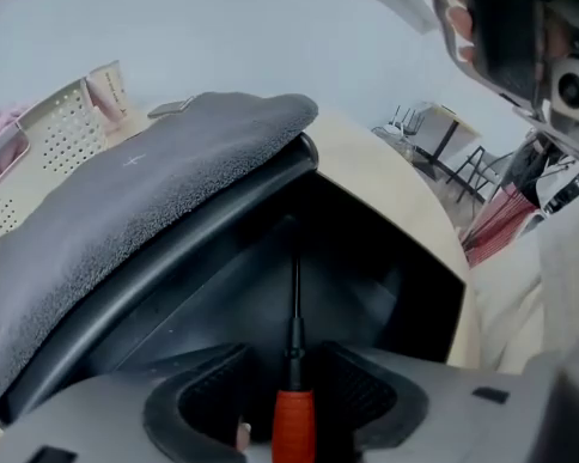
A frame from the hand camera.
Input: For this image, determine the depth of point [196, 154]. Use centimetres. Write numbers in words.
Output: Eight centimetres.
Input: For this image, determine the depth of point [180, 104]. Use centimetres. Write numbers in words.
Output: Thirty-seven centimetres.
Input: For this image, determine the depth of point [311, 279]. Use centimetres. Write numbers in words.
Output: Thirteen centimetres.
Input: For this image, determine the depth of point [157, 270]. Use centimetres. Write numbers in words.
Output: Six centimetres.
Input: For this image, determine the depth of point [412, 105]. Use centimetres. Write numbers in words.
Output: One hundred thirty-two centimetres.
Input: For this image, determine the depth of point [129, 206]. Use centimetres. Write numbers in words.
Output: Six centimetres.
